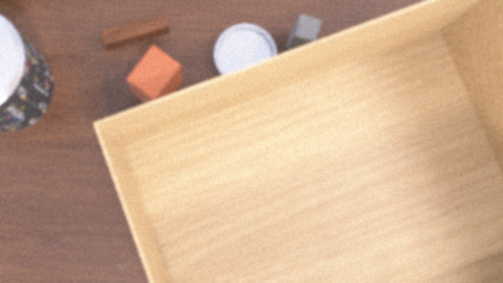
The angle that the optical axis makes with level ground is 82°.
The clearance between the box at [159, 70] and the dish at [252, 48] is 31 mm.
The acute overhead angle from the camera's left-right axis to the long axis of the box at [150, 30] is 17°.
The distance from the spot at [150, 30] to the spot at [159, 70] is 63 mm.
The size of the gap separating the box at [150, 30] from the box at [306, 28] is 98 mm.
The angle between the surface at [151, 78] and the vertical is 90°.
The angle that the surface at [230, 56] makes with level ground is 0°.
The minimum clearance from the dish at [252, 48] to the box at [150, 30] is 40 mm.
